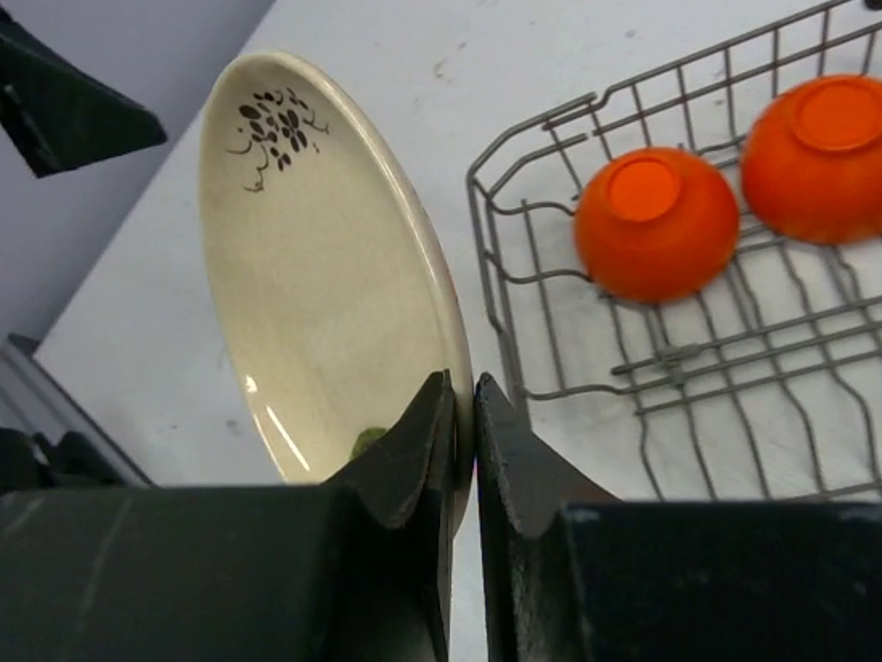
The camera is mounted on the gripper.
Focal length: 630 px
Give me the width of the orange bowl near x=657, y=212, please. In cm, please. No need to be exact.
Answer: 10 cm
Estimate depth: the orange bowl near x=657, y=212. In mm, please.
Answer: I'd estimate 383 mm.
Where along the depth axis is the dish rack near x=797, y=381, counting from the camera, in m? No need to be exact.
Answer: Approximately 0.37 m.
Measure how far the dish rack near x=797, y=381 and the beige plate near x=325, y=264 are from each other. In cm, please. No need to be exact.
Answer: 31 cm
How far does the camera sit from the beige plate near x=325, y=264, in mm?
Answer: 198 mm, roughly.
